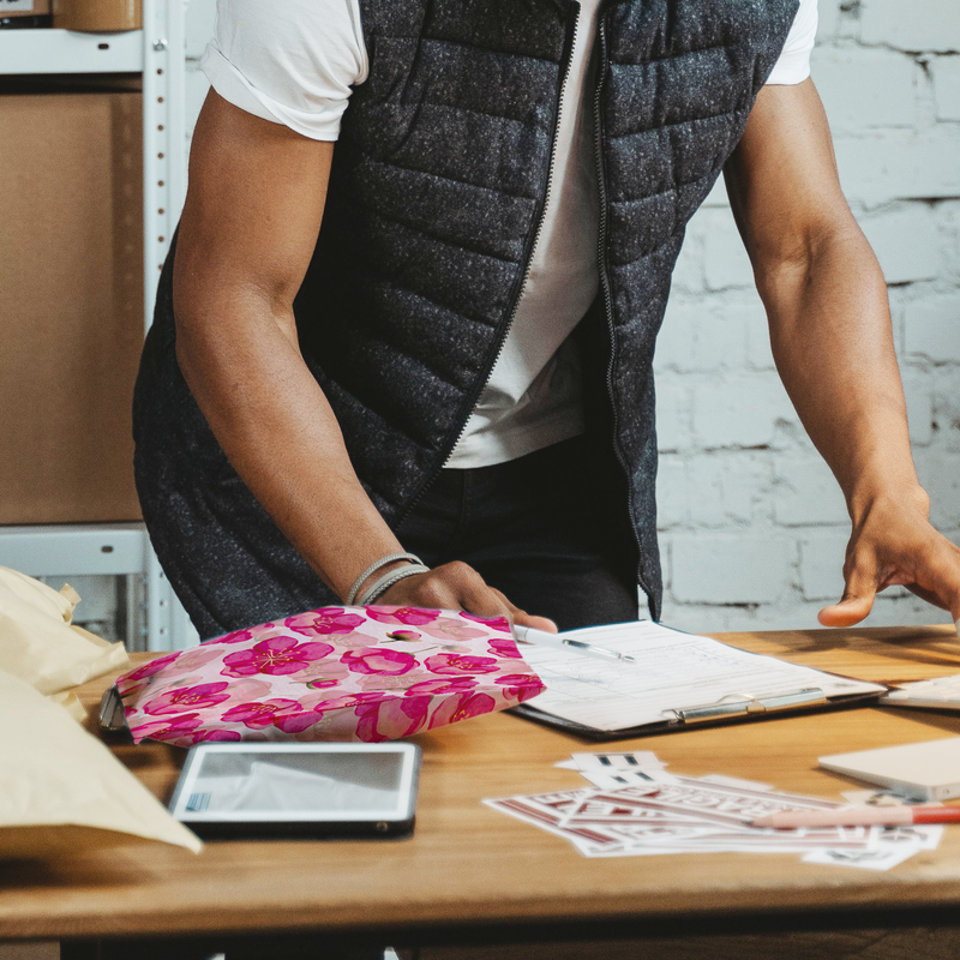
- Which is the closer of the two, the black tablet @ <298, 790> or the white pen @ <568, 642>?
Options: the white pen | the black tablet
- the black tablet
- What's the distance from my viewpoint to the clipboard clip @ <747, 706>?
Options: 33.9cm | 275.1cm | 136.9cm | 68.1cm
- 136.9cm
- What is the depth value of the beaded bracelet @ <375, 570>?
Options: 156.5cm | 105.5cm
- 156.5cm
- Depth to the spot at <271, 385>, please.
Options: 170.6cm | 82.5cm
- 170.6cm
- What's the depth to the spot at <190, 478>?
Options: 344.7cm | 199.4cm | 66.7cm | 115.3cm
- 199.4cm
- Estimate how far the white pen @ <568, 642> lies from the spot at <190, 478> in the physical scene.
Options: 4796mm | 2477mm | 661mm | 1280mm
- 661mm
